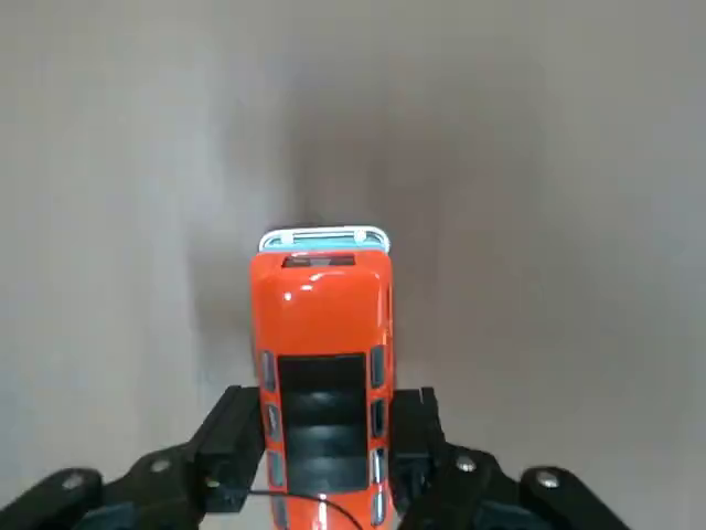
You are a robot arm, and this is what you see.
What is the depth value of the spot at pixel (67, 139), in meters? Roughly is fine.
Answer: 0.16 m
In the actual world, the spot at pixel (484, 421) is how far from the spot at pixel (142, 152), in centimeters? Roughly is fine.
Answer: 19 cm
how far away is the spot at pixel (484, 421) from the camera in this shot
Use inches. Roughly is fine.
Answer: 8 in
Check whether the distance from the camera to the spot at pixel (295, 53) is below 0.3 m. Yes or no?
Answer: yes
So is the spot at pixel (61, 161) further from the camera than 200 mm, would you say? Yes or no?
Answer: no
